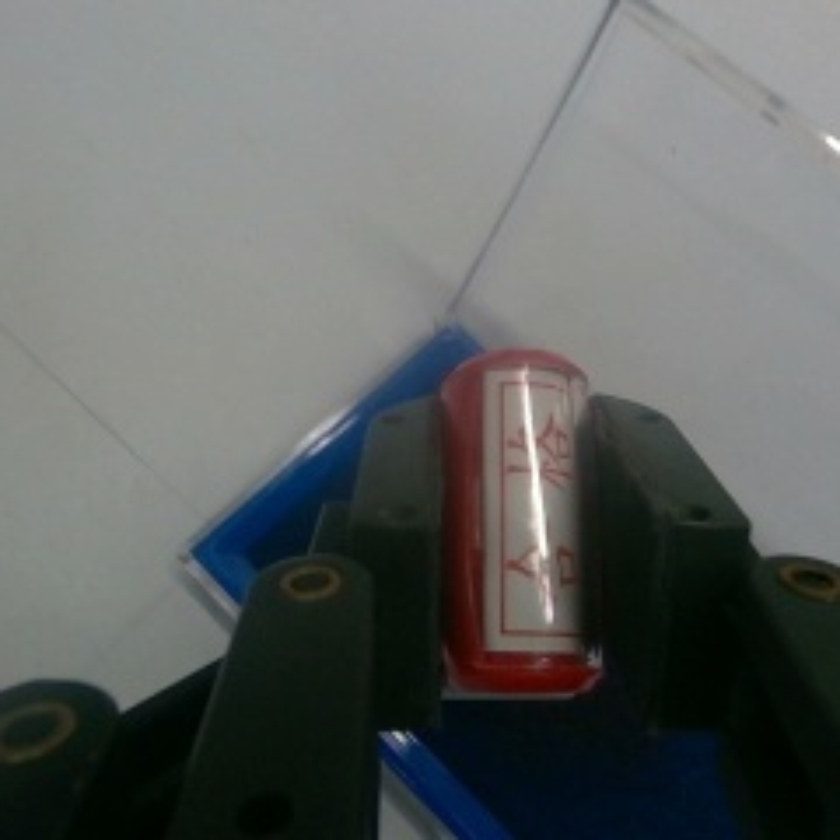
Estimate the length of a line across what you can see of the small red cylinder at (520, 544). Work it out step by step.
True size ≈ 4.6 cm
Edge pixels: (518, 351), (523, 694)
Apparent size = √((523 − 518)² + (694 − 351)²) = 343 px
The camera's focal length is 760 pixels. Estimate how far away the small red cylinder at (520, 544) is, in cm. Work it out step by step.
Depth = focal length × true size / apparent size = 760 × 4.6 / 343 = 10.2 cm
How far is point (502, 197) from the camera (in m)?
0.225
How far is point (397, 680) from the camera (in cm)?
7.9
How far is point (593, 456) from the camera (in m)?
0.102
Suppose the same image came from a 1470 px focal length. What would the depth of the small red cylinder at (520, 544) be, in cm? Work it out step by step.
Depth = focal length × true size / apparent size = 1470 × 4.6 / 343 = 19.7 cm
